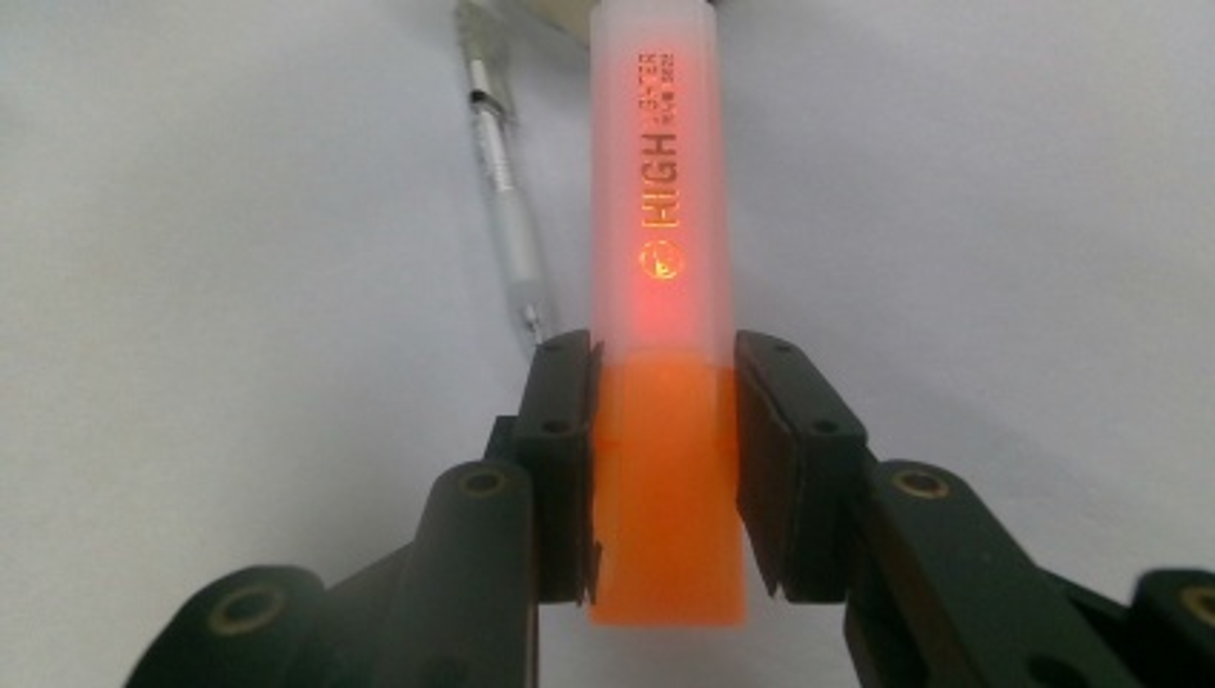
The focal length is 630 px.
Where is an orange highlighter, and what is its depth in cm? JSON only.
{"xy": [669, 374], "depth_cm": 8.2}
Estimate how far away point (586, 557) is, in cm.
7.6
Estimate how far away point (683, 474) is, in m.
0.080
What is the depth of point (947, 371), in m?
0.158
